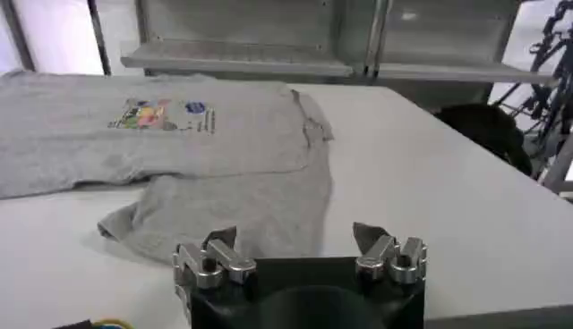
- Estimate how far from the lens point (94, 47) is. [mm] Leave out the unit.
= 1592
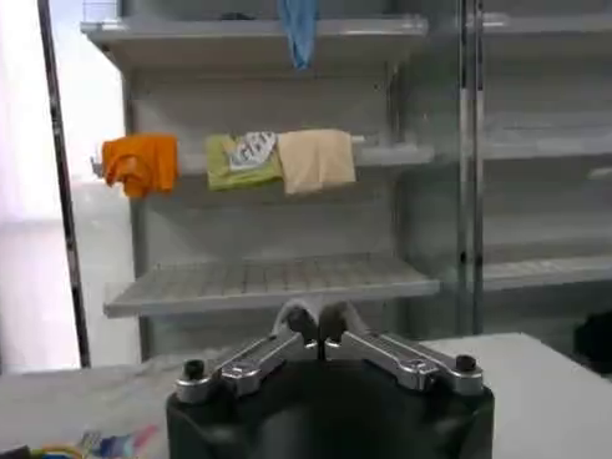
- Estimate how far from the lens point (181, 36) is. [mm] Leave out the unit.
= 1077
